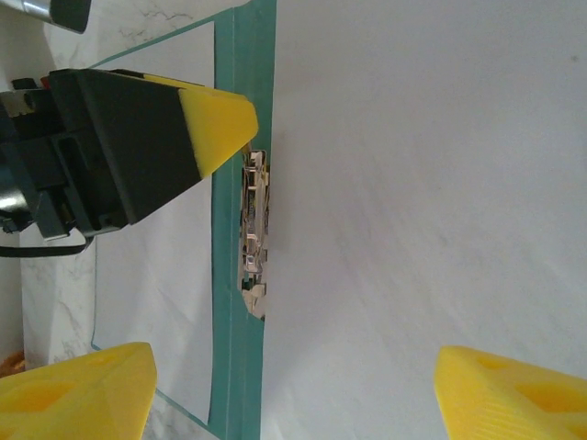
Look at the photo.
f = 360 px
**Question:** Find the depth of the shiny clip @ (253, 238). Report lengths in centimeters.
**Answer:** about 21.0 cm

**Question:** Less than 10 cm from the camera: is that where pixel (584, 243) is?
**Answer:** nope

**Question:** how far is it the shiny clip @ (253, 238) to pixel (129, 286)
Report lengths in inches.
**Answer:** about 8.2 in

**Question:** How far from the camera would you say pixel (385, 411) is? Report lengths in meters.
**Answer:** about 0.181 m

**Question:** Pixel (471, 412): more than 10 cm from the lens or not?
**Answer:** nope

